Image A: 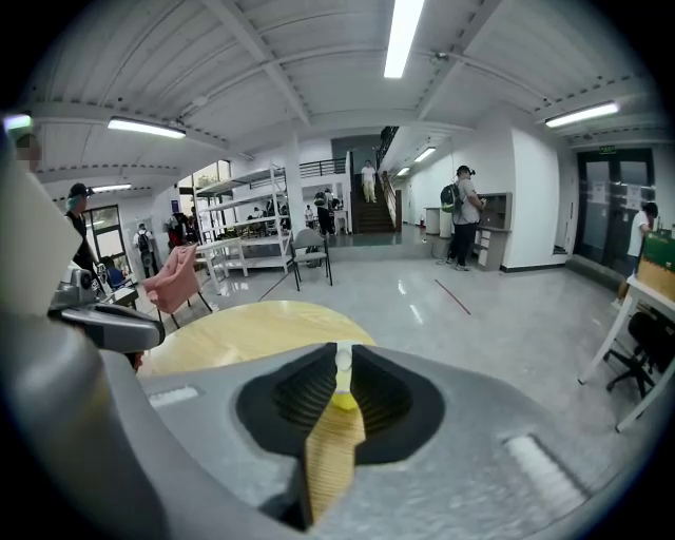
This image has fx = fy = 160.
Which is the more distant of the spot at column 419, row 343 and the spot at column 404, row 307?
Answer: the spot at column 404, row 307
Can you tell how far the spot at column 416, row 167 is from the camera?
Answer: 5.34 metres
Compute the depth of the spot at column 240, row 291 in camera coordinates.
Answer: 2.32 metres
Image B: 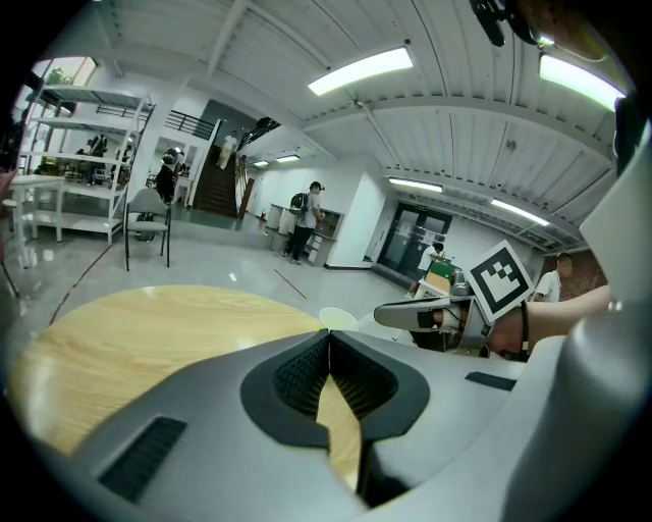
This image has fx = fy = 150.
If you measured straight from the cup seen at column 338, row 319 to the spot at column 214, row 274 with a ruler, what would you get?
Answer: 1.98 metres
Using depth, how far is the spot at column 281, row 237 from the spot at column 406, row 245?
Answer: 3.81 metres
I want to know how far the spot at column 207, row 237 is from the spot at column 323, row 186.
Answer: 3.07 metres
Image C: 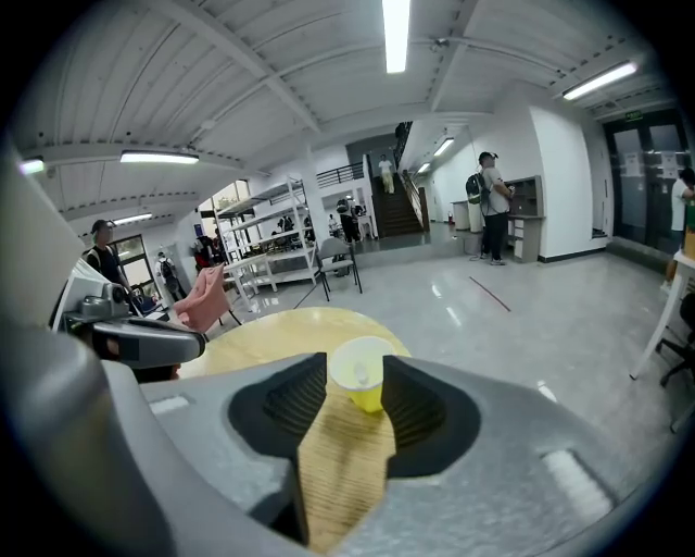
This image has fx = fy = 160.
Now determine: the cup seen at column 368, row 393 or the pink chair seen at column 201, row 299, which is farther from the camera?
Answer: the pink chair
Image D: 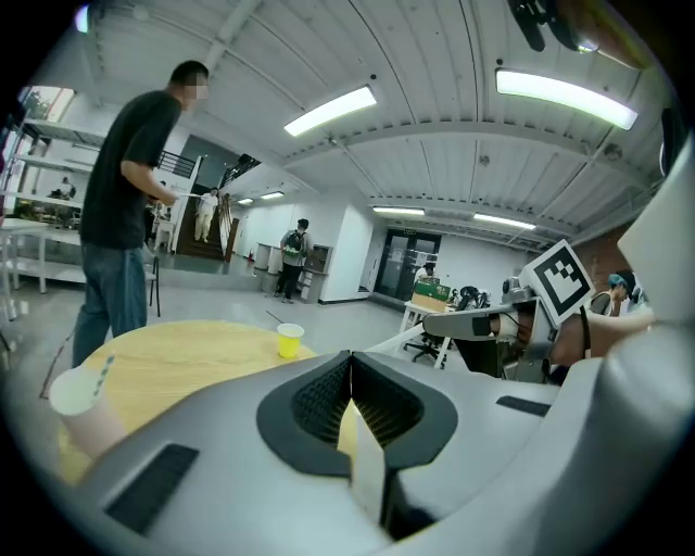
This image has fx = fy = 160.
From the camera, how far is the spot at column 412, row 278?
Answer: 4.98 metres
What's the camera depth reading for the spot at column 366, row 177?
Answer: 3.15 metres
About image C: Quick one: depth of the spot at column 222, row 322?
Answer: 2.18 metres
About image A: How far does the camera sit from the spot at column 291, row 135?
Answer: 2.55 metres
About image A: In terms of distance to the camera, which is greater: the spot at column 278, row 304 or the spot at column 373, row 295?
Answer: the spot at column 373, row 295
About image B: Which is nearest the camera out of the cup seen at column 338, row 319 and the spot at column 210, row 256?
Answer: the cup seen at column 338, row 319
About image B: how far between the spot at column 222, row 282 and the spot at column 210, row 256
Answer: 0.79 metres
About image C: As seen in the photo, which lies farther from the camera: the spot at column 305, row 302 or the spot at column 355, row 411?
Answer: the spot at column 305, row 302
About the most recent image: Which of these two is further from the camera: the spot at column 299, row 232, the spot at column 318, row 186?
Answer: the spot at column 318, row 186
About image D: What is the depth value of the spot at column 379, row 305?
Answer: 5.09 metres
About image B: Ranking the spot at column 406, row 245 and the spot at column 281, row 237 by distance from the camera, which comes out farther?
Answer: the spot at column 406, row 245
